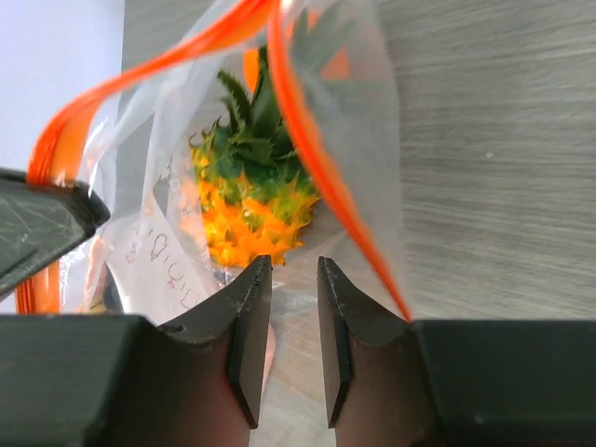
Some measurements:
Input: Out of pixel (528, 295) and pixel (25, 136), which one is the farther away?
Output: Pixel (25, 136).
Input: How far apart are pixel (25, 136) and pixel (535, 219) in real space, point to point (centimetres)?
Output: 62.5 centimeters.
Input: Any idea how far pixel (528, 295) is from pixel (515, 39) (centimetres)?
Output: 14.4 centimeters.
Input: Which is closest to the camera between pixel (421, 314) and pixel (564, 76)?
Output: Pixel (564, 76).
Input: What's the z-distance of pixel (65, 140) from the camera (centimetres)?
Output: 10.1 centimeters.
